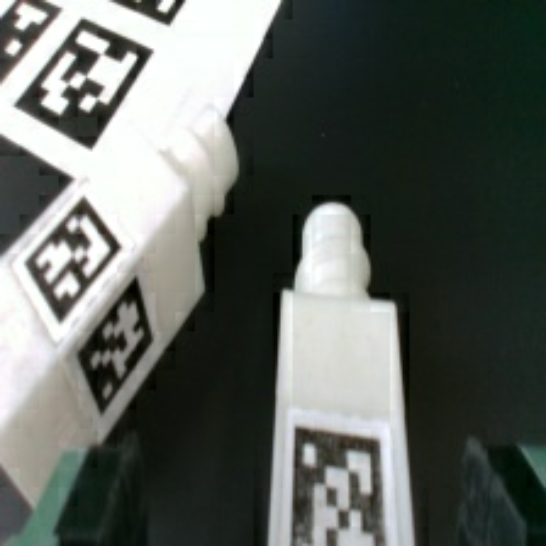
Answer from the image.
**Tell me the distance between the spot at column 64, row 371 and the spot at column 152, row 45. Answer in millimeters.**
That's roughly 129 mm.

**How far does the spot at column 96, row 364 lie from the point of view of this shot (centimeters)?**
Somewhere near 10.8 cm.

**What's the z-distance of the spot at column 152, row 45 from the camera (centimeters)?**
Maybe 20.0 cm.

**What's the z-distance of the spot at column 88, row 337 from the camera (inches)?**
I'd estimate 4.1 in.

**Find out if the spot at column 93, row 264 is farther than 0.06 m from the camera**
yes

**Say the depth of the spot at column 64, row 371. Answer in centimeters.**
Its depth is about 9.9 cm.

